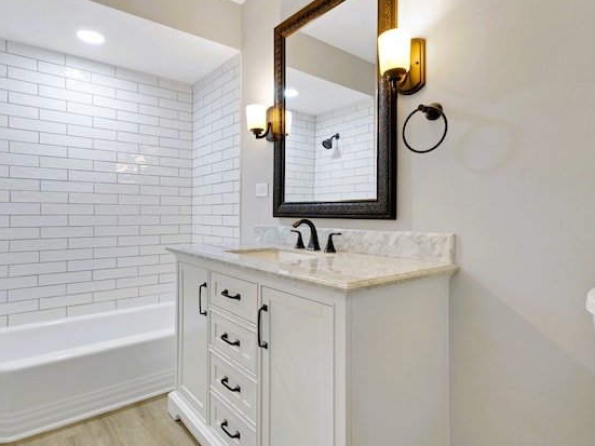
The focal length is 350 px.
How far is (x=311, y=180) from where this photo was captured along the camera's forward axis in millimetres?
1973

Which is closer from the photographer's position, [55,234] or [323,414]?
[323,414]

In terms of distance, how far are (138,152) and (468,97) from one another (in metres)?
2.50

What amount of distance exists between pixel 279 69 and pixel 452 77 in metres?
1.13

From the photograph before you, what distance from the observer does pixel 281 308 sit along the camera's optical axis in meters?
1.19

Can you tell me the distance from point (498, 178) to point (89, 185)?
2.71m

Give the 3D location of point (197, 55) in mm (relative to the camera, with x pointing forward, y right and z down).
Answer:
(2587, -761, -1264)

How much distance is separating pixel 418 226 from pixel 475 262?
0.26 meters

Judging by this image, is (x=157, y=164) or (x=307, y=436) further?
(x=157, y=164)

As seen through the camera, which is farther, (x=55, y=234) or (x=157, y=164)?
(x=157, y=164)

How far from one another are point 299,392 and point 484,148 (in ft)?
3.53

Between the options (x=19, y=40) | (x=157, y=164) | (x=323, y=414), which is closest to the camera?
(x=323, y=414)

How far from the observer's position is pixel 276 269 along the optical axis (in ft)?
3.94

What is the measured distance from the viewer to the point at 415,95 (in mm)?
1496

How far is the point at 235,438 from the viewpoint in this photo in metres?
1.44

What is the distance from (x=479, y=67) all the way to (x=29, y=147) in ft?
9.13

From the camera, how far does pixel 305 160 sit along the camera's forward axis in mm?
2022

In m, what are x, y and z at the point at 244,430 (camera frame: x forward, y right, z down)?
(1.38, -0.21, 0.84)

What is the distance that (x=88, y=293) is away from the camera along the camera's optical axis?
262cm

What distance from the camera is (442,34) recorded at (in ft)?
4.62

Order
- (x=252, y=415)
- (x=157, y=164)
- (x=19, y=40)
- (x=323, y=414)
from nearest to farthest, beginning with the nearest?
1. (x=323, y=414)
2. (x=252, y=415)
3. (x=19, y=40)
4. (x=157, y=164)

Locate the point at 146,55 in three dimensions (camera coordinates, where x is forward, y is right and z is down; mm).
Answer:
(2548, -1134, -1254)

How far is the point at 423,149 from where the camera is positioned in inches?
57.7
